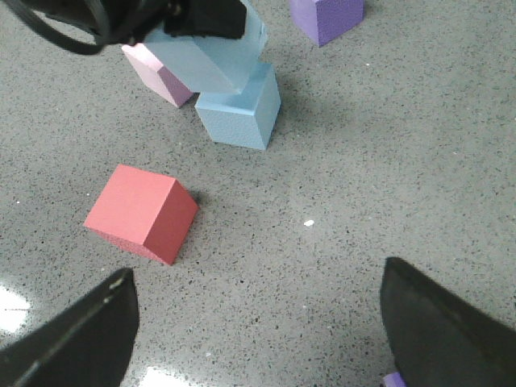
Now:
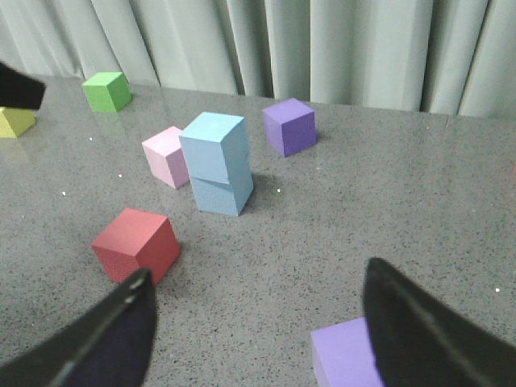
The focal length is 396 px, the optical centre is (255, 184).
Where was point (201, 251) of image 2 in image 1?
[225, 204]
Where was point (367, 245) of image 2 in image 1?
[443, 192]
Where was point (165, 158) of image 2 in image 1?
[157, 73]
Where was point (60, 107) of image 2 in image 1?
out of view
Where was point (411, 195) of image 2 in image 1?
[504, 106]
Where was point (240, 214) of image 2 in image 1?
[268, 147]
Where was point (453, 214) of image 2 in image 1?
out of view
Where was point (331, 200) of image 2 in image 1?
[390, 119]
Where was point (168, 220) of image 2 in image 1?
[176, 181]
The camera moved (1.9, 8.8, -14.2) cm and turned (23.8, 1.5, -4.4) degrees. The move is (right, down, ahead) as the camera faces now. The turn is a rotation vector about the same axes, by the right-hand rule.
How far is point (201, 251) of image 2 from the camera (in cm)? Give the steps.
Same point in image 1: (225, 204)
Lens distortion: small
Without the rotation = (225, 204) rotated by (-23.8, -1.5, 4.4) degrees = (202, 380)
Disparity in y = 380 - 251 = 129 px
Pixels from centre = 380 - 184 = 196 px
Depth = (focal length * move down - pixels from centre * move ahead) / disparity = (396 * 8.8 - 196 * (-14.2)) / 129 = (3484.8 - (-2783.2)) / 129 = 6268 / 129 = 48.6 cm
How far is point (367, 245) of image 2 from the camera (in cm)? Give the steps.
Same point in image 1: (443, 192)
Lens distortion: small
Without the rotation = (443, 192) rotated by (-23.8, -1.5, 4.4) degrees = (442, 383)
Disparity in y = 383 - 245 = 138 px
Pixels from centre = 383 - 184 = 199 px
Depth = (focal length * move down - pixels from centre * move ahead) / disparity = (396 * 8.8 - 199 * (-14.2)) / 138 = (3484.8 - (-2825.8)) / 138 = 6310.6 / 138 = 45.7 cm
